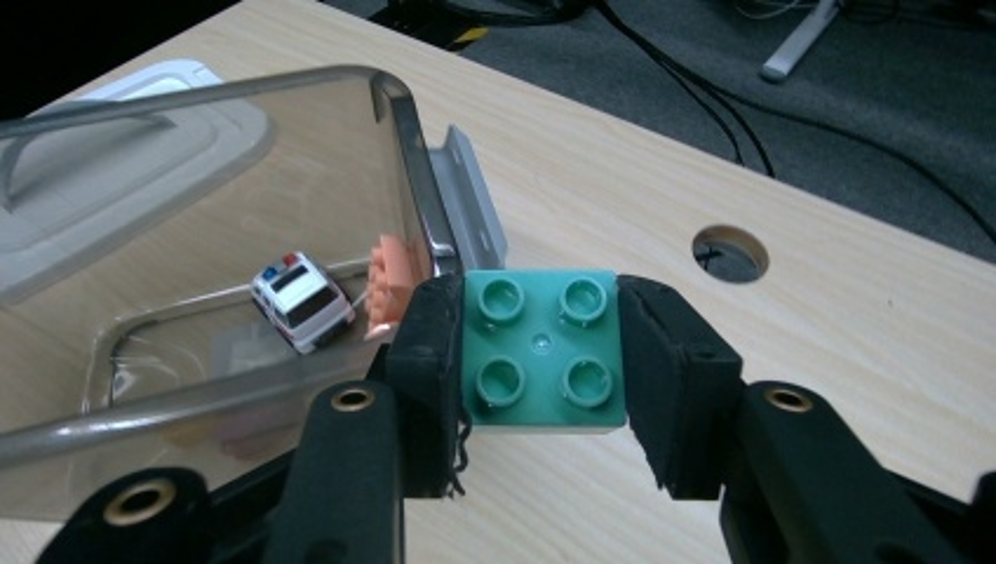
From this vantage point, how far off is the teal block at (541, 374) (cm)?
9.6 centimeters
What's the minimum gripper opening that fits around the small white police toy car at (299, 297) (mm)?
50 millimeters
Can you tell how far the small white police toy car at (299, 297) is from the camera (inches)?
10.8 inches
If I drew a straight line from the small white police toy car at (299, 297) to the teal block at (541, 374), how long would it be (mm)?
212 millimeters
